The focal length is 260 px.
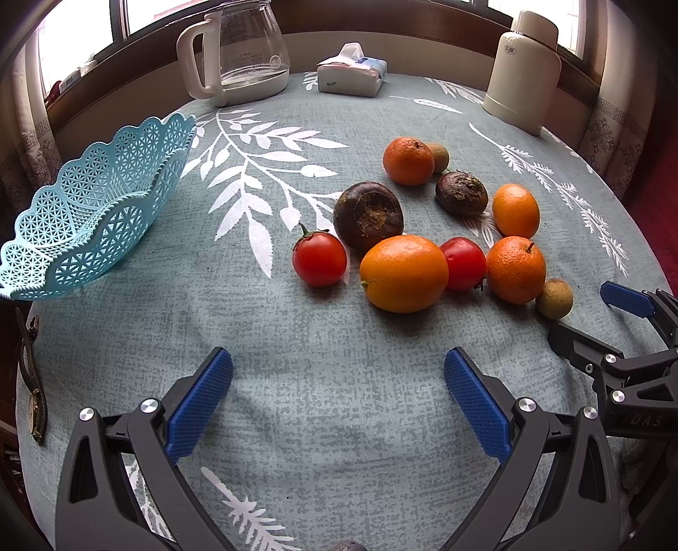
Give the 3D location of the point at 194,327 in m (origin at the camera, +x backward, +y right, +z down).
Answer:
(-0.118, -0.073, 0.025)

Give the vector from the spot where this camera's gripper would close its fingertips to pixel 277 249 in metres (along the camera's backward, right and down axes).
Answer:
(-0.020, -0.035, -0.051)

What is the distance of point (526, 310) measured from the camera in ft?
0.409

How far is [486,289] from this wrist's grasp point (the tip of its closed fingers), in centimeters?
9.2

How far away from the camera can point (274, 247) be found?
0.498ft

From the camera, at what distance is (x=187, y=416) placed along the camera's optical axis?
0.218ft

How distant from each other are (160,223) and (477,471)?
0.832 ft

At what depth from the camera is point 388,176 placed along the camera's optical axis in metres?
0.190

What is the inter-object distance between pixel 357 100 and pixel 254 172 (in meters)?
0.204

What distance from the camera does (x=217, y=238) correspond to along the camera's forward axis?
15.6 centimetres

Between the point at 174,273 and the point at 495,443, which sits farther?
the point at 174,273

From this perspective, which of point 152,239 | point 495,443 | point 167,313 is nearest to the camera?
point 495,443

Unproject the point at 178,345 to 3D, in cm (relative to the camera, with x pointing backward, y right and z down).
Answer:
(-11.1, -8.0, 3.4)

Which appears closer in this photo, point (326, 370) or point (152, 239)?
point (326, 370)

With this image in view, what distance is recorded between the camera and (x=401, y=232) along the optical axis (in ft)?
0.476

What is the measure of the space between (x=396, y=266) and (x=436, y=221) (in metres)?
0.079

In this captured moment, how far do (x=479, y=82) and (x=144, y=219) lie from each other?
78.1 centimetres

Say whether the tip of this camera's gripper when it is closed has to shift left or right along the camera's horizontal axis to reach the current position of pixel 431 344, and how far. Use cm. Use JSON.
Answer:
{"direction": "right", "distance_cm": 4.5}

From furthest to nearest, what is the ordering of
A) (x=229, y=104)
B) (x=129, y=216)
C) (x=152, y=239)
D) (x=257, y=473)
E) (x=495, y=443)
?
1. (x=229, y=104)
2. (x=152, y=239)
3. (x=129, y=216)
4. (x=257, y=473)
5. (x=495, y=443)

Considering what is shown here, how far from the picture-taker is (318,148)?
21.9 cm

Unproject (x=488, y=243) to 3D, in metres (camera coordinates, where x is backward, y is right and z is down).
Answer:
(-0.158, 0.105, -0.024)

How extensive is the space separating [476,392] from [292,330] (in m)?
0.084

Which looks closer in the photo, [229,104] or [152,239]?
[152,239]

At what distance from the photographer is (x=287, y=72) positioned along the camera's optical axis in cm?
34.1

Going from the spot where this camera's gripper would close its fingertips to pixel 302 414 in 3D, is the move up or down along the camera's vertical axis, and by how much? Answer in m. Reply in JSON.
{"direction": "down", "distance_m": 0.021}

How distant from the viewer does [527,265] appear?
0.367 ft

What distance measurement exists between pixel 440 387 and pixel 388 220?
3.56 inches
